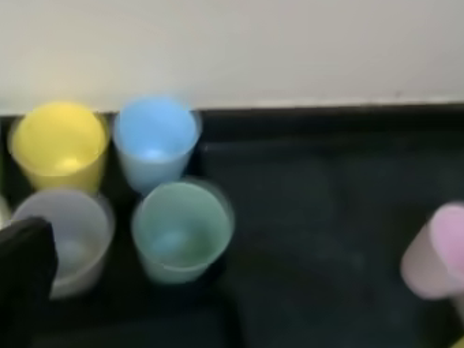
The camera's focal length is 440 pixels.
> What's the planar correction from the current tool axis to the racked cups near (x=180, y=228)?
Left: 0.068 metres / down: 0.187 metres.
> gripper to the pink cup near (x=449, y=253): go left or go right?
Right.
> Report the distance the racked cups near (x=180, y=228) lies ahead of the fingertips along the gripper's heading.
Approx. 0.229 metres.
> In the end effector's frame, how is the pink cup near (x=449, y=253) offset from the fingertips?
Right: 0.182 metres / down: 0.230 metres / forward: 0.259 metres.
